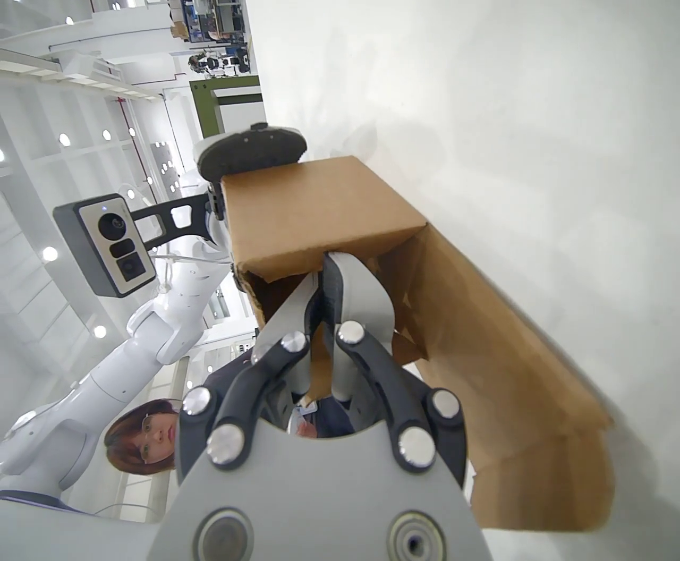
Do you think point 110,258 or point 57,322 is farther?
point 57,322

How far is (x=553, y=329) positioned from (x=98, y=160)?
7.226 meters

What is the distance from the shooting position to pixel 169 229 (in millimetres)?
224

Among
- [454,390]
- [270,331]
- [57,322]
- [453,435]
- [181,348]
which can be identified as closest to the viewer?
[453,435]

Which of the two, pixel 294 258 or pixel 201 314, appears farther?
pixel 201 314

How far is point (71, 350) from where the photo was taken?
12.141 feet

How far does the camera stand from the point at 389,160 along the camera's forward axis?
11.7 cm

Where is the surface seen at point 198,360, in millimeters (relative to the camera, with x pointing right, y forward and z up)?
(-2800, 5328, -1959)

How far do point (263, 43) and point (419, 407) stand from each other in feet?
1.464

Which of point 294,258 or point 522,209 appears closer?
point 522,209

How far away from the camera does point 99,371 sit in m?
0.427

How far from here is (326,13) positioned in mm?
136

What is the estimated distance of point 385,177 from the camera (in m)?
0.125

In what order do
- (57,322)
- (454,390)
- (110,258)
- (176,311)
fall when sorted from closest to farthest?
1. (454,390)
2. (110,258)
3. (176,311)
4. (57,322)

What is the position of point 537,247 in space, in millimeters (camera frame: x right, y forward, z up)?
(52, 61, 5)

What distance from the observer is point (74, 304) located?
3996 mm

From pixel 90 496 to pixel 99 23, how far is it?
714.5cm

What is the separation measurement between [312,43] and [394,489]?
0.238m

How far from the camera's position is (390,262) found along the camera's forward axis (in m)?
0.137

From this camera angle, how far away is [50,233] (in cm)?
371.8

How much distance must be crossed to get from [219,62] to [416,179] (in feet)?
20.596

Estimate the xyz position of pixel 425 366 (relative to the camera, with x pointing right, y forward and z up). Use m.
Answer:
(0.050, 0.132, -0.052)

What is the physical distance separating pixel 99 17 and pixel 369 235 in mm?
6800
